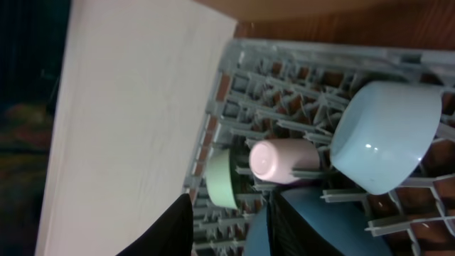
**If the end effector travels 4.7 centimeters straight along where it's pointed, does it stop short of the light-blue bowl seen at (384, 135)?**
yes

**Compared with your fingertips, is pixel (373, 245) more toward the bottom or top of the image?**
bottom

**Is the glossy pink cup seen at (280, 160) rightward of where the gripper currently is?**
yes

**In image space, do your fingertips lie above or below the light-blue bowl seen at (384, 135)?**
below

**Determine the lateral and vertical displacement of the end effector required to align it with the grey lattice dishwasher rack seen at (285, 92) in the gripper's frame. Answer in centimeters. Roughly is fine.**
11 centimeters right / 5 centimeters down

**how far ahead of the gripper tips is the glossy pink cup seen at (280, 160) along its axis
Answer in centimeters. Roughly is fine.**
19 centimeters

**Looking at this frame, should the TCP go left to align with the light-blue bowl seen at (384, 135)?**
no

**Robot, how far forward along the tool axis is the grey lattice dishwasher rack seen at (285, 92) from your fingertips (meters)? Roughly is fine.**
0.35 meters

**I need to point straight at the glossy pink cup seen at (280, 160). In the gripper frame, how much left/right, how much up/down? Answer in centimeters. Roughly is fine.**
7 centimeters right / 10 centimeters down

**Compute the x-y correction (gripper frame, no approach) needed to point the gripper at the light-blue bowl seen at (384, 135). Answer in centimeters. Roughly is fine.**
14 centimeters right / 2 centimeters down

